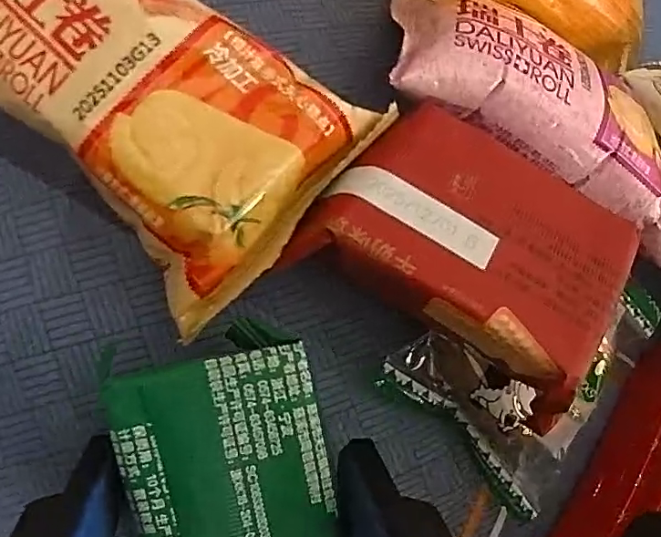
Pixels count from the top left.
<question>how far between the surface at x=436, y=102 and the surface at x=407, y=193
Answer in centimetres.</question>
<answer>3.3</answer>
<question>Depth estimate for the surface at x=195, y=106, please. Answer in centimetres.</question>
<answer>11.6</answer>
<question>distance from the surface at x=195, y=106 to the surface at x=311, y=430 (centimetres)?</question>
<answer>7.2</answer>
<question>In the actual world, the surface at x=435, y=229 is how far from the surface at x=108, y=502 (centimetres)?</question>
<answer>9.1</answer>
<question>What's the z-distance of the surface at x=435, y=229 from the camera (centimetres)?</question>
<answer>12.7</answer>
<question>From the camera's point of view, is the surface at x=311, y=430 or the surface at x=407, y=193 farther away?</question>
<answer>surface at x=407, y=193</answer>
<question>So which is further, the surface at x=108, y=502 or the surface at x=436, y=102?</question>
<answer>surface at x=436, y=102</answer>
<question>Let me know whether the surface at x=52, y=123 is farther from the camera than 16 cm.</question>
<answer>no</answer>
